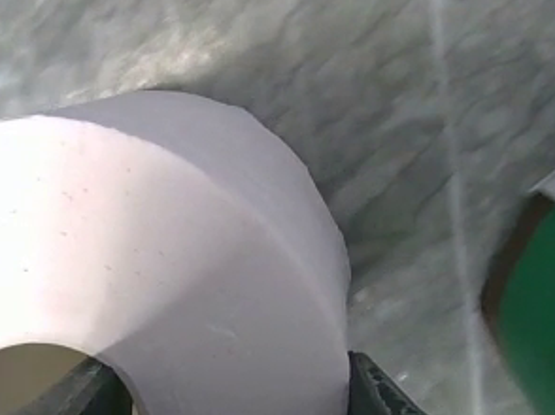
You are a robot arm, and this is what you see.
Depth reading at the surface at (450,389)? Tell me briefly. Depth: 233 millimetres.
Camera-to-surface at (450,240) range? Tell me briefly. The camera is 223 millimetres from the surface at (450,240).
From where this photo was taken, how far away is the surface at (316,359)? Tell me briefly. 131 millimetres, roughly.
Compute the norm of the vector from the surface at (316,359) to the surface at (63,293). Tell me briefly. roughly 46 millimetres
